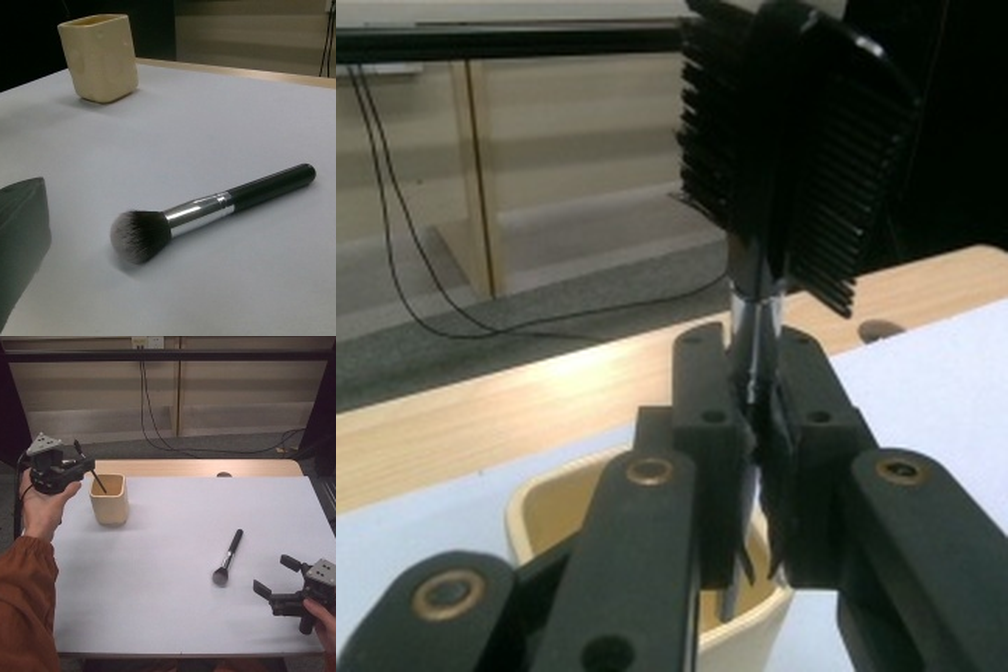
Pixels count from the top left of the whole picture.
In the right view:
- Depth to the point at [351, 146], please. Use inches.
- 46.4 in.
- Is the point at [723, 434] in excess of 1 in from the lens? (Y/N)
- Y.
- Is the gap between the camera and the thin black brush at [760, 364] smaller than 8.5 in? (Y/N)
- Y.
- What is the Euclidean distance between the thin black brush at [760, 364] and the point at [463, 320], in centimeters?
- 153.1 cm.
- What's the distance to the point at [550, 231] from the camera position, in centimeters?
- 168.2 cm.
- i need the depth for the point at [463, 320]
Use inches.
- 59.9 in.
